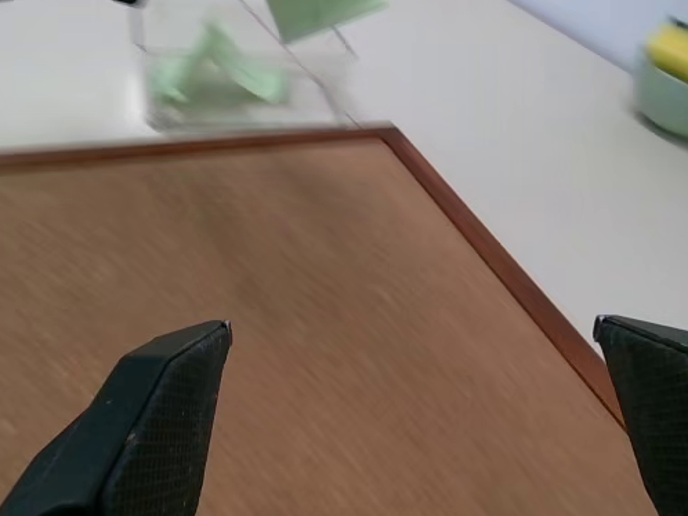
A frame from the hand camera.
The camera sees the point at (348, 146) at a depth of 38 centimetres.
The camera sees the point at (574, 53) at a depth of 66 centimetres.
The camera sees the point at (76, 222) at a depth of 27 centimetres.
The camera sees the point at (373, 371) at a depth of 23 centimetres.
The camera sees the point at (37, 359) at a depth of 21 centimetres.
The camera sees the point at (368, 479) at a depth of 20 centimetres.
